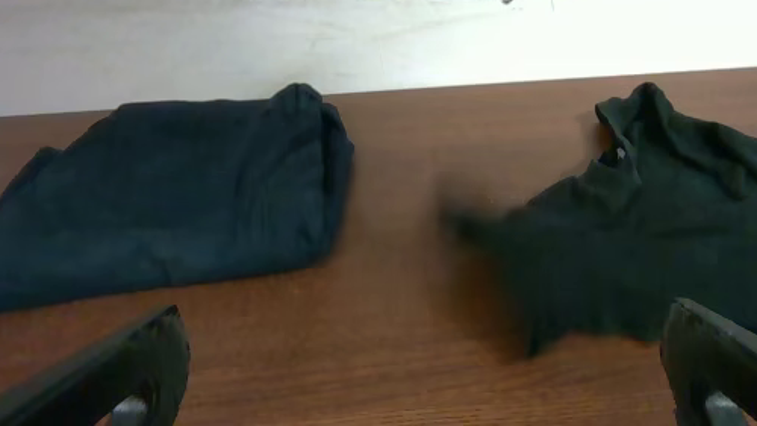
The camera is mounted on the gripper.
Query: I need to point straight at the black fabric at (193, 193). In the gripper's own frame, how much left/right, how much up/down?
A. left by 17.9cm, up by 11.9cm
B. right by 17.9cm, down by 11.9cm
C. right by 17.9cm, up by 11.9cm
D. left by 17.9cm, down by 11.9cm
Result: D
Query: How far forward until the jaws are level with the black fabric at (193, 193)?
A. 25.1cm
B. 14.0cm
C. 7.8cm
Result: A
